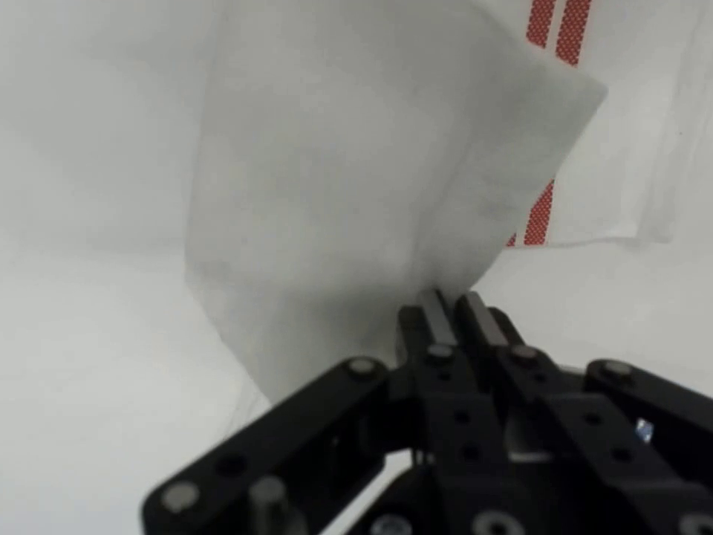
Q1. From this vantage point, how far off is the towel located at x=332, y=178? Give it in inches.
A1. The depth is 8.0 inches.

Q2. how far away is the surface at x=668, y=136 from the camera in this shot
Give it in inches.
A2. Roughly 10.6 inches.

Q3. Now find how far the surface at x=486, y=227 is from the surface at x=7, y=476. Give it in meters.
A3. Roughly 0.294 meters.

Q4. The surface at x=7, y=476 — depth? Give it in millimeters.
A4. I'd say 298 millimeters.

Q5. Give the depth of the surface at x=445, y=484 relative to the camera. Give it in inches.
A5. I'd estimate 3.2 inches.

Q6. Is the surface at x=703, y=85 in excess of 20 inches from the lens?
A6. No

